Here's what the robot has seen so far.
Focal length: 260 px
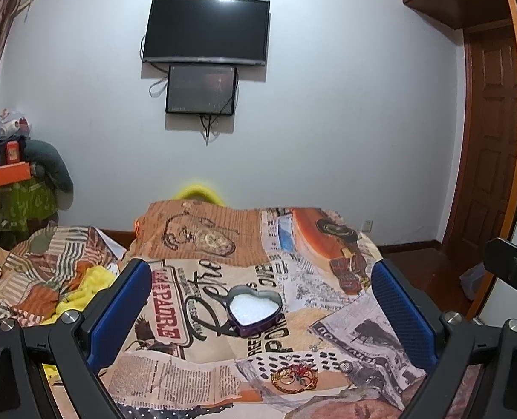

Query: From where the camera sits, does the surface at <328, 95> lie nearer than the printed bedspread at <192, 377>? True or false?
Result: false
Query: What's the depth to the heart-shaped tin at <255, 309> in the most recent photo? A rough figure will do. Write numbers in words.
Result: forty-four centimetres
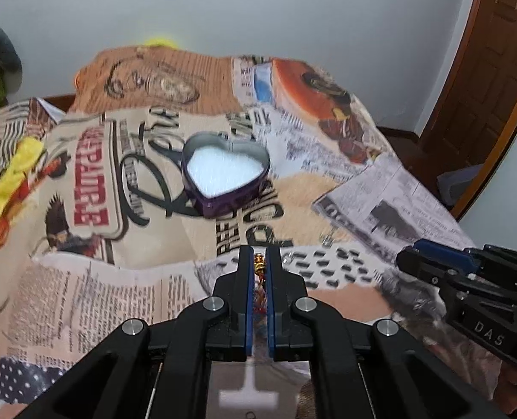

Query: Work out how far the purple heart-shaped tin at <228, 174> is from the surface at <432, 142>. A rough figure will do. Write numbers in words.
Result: two hundred sixteen centimetres
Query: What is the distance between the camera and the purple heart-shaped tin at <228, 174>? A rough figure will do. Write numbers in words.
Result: twenty-eight centimetres
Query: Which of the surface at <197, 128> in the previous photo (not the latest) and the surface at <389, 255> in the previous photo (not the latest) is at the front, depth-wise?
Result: the surface at <197, 128> in the previous photo (not the latest)
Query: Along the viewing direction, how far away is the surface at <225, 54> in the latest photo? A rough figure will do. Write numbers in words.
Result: one hundred twenty-three centimetres
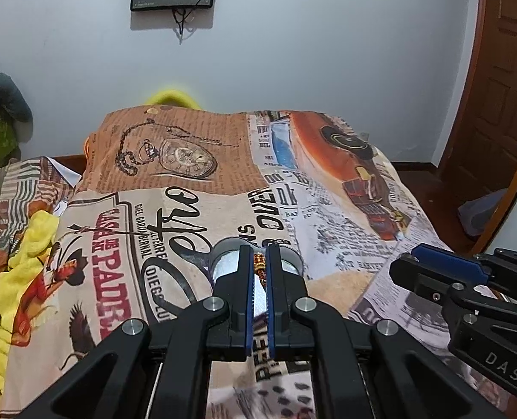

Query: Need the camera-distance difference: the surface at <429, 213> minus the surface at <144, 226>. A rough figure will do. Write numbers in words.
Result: one hundred twelve centimetres
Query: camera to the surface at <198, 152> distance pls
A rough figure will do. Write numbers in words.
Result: fifty-seven centimetres
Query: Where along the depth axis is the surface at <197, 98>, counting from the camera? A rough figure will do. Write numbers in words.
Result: one hundred twenty-five centimetres
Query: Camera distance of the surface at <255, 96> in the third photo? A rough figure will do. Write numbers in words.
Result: one hundred thirty-two centimetres
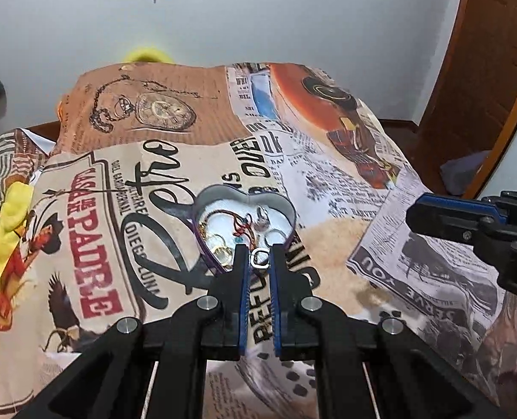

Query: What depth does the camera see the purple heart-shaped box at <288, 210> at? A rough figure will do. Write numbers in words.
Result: twenty-six centimetres
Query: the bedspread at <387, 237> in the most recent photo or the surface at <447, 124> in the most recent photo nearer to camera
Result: the bedspread at <387, 237> in the most recent photo
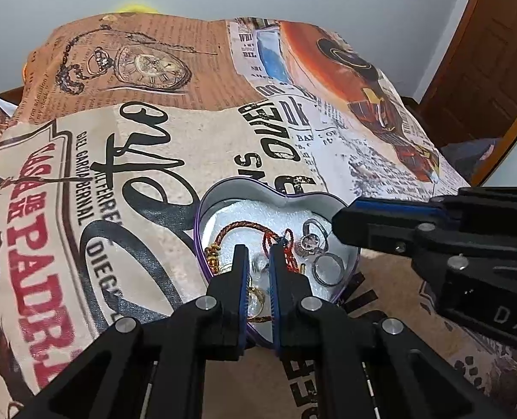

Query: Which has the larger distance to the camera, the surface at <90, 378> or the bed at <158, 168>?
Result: the bed at <158, 168>
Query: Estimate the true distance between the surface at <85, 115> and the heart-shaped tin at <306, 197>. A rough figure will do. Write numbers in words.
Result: twenty-six centimetres
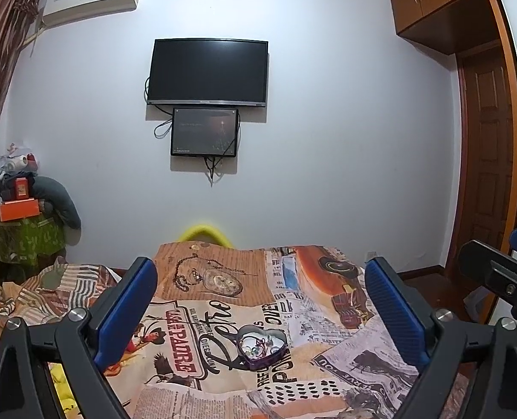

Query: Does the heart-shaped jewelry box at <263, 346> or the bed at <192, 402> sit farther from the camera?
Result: the heart-shaped jewelry box
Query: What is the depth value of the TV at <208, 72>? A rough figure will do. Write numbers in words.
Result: one hundred thirty-eight centimetres
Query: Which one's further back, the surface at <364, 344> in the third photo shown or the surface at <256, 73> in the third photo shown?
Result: the surface at <256, 73> in the third photo shown
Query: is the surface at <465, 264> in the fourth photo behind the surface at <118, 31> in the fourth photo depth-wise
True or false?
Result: false
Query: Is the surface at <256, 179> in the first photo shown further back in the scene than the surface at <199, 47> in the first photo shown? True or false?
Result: true
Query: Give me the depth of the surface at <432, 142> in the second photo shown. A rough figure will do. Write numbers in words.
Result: one hundred seventy-eight centimetres
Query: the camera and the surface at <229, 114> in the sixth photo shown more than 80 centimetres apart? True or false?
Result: true
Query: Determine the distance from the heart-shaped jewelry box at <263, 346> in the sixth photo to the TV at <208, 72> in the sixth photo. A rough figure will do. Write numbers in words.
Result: one hundred forty-five centimetres
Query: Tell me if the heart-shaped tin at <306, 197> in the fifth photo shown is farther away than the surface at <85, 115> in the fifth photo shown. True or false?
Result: false
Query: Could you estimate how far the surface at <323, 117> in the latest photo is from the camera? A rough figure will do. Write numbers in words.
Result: one hundred sixty centimetres
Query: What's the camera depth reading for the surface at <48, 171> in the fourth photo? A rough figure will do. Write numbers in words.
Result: thirty-two centimetres
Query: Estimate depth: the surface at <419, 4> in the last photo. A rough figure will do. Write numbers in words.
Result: one hundred sixteen centimetres
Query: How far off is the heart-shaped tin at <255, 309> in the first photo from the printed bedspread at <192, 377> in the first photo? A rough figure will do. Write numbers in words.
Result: seventeen centimetres
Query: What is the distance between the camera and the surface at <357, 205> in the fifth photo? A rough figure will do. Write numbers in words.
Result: thirteen centimetres
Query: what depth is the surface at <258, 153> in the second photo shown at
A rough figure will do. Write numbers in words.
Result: thirty centimetres
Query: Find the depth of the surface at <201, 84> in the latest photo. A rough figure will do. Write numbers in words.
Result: one hundred thirty-nine centimetres
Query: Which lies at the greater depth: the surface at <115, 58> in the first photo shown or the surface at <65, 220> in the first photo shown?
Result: the surface at <65, 220> in the first photo shown
